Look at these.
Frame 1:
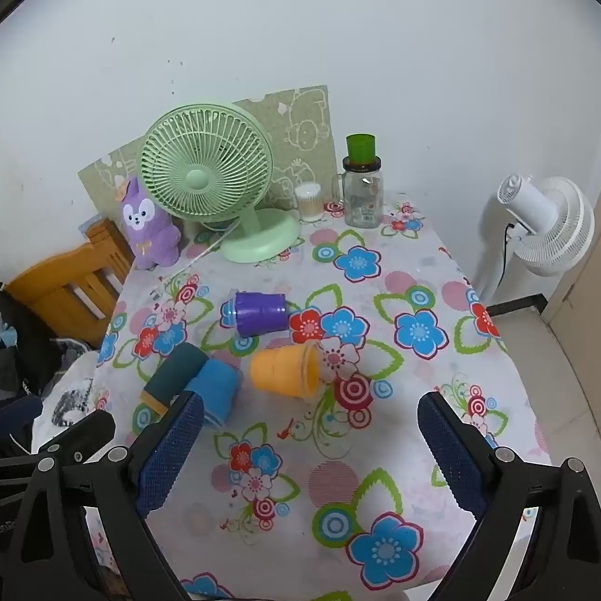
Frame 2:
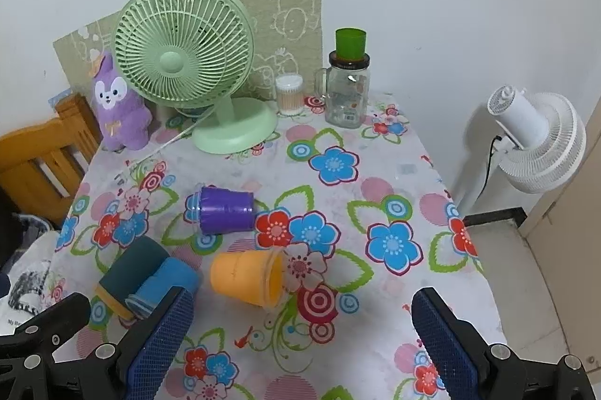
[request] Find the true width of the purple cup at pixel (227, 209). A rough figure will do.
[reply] 3 in
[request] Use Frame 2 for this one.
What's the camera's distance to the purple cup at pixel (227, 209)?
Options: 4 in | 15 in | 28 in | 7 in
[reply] 15 in
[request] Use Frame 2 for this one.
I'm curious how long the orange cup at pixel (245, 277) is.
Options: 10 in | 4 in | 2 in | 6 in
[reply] 4 in
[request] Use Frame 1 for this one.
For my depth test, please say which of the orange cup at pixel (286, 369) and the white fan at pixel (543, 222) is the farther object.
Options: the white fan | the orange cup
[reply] the white fan
